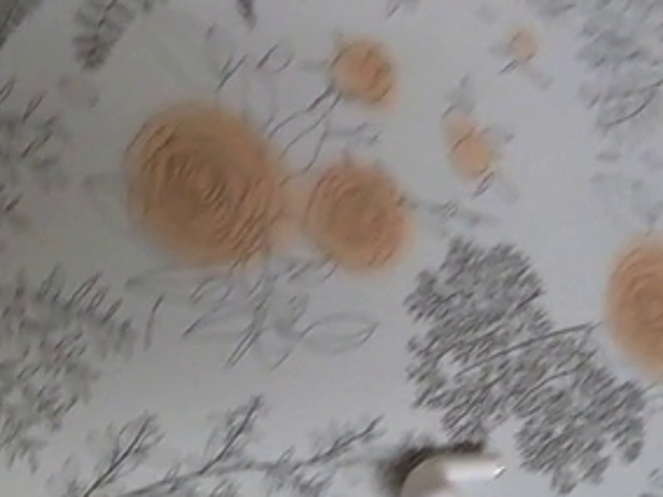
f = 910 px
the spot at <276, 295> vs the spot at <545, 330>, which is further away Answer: The spot at <545, 330>.
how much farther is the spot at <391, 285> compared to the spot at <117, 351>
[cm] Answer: 3.9 cm.
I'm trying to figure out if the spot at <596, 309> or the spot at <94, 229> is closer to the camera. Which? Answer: The spot at <94, 229>.
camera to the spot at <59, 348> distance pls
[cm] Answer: 19.0 cm.
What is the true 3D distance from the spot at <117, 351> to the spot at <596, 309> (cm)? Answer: 14.3 cm.
